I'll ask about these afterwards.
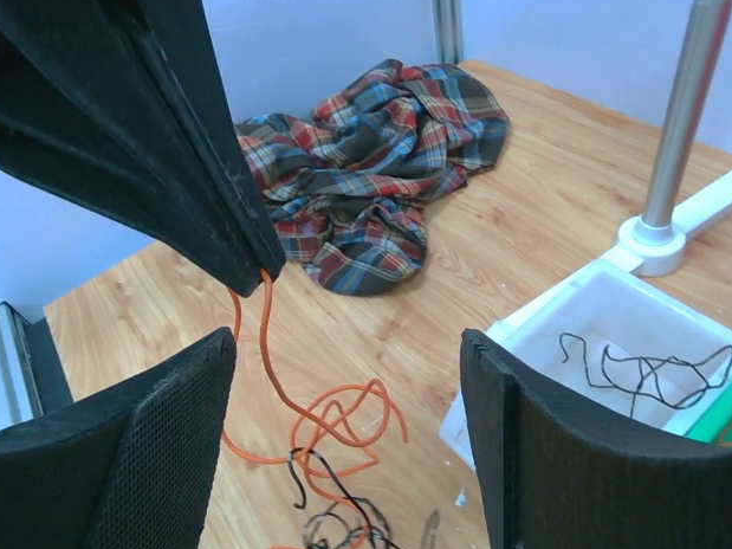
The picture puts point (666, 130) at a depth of 388 millimetres.
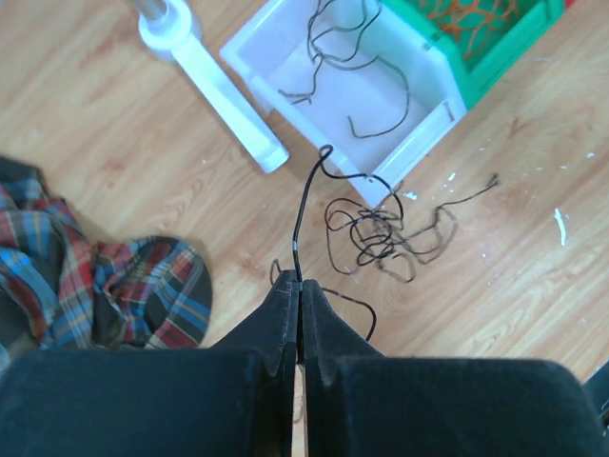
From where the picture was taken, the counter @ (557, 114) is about 383 millimetres away.
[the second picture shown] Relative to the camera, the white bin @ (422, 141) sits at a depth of 356 millimetres.
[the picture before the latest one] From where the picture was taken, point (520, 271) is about 502 millimetres away.
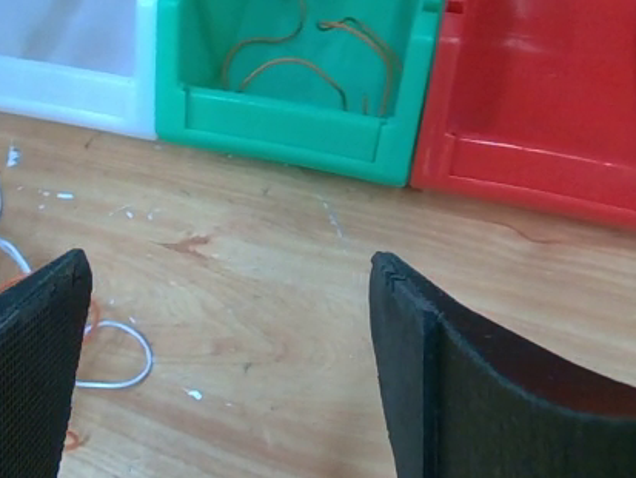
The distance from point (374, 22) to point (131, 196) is 164 millimetres.
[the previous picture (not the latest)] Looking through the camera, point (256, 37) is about 344 millimetres away.
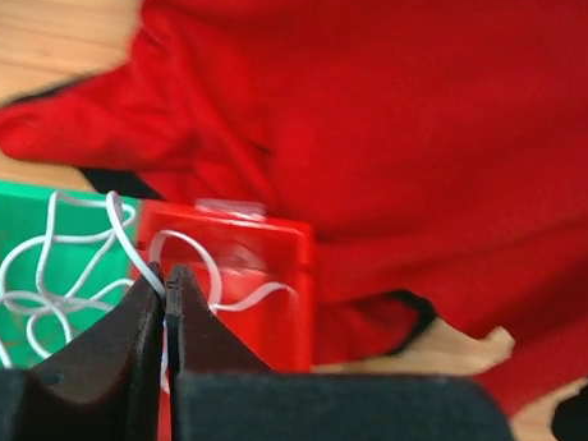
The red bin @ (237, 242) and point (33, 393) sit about 362 millimetres from each other.
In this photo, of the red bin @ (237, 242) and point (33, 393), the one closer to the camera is point (33, 393).
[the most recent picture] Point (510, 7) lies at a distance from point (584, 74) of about 42 millimetres.
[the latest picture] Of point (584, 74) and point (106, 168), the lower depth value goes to point (584, 74).
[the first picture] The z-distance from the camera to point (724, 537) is 44 millimetres.
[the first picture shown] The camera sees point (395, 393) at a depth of 442 millimetres.
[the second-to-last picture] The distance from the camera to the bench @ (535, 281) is 307 millimetres.
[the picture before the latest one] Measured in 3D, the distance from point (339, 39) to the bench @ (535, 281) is 162 millimetres.
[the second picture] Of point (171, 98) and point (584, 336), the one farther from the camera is point (171, 98).
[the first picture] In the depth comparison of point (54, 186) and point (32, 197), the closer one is point (54, 186).
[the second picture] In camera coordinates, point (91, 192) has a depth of 426 millimetres.
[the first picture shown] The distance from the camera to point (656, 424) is 375 millimetres.
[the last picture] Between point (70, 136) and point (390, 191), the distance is 256 millimetres.
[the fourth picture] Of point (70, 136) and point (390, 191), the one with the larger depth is point (70, 136).
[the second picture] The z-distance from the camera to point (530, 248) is 375 millimetres.
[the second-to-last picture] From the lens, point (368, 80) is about 347 millimetres away.
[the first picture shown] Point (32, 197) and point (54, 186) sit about 543 millimetres from each other.
